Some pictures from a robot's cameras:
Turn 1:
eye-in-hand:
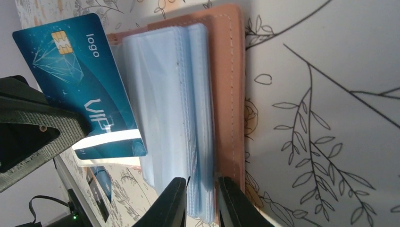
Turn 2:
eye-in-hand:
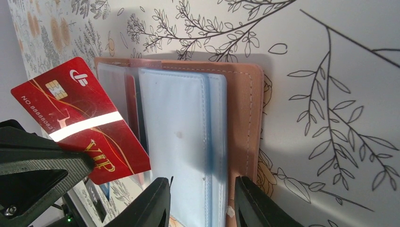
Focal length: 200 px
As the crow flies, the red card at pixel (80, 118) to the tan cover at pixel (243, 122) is 10.3 cm.
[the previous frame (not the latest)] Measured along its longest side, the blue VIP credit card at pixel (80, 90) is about 8.5 cm.
